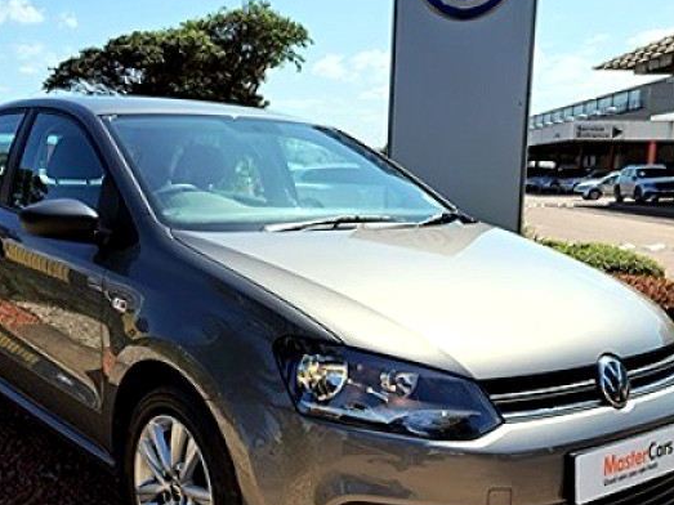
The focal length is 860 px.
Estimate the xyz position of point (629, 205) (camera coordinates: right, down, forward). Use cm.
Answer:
(1225, -194, 3760)

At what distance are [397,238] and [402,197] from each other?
28.1 inches

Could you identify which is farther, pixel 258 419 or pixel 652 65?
pixel 652 65

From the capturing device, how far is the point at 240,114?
410cm

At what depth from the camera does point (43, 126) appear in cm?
389

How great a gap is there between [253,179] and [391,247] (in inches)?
32.3

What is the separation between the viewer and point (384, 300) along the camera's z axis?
2.60 m

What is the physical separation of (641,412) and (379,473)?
2.88ft

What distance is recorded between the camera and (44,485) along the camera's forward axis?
142 inches

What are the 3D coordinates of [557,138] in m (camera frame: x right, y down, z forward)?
(15.98, -8.27, 65.04)

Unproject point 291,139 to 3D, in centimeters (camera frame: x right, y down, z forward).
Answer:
(-22, -53, 408)

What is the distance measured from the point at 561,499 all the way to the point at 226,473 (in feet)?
3.09

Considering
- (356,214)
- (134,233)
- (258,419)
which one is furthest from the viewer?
(356,214)

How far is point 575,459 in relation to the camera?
2.40m

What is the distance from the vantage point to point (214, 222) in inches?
124

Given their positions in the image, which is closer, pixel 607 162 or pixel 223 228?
pixel 223 228

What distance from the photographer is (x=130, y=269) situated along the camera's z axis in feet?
9.69

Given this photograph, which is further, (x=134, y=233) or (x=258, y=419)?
(x=134, y=233)

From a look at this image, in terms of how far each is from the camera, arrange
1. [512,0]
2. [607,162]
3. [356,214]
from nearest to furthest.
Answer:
[356,214]
[512,0]
[607,162]

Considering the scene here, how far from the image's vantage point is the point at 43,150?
3.84 m

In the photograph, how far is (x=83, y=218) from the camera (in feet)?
9.83

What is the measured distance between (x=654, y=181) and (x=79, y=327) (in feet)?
126

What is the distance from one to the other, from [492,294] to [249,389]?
878 millimetres
